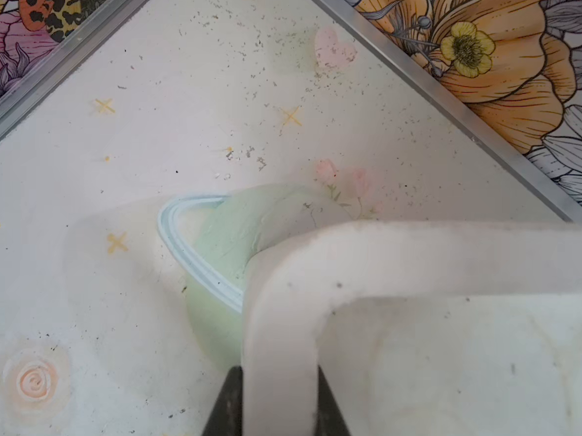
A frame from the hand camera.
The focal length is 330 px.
How far from the camera would you say the point at (516, 261) is, in millimetres? Spell it out.
eighty-four millimetres

From the point at (79, 184), how far is the point at (120, 36), in millimetres? Spell it out.
one hundred sixty-one millimetres

How far is the point at (79, 184) from where the picture was taken, in millimetres? Spell it out.
three hundred twenty-six millimetres

is the point at (529, 70) further away than 140 millimetres from cam
yes

Estimate the distance that separates the point at (556, 328) and the point at (67, 95). Give it in millimetres. Spell it out.
four hundred twenty-five millimetres

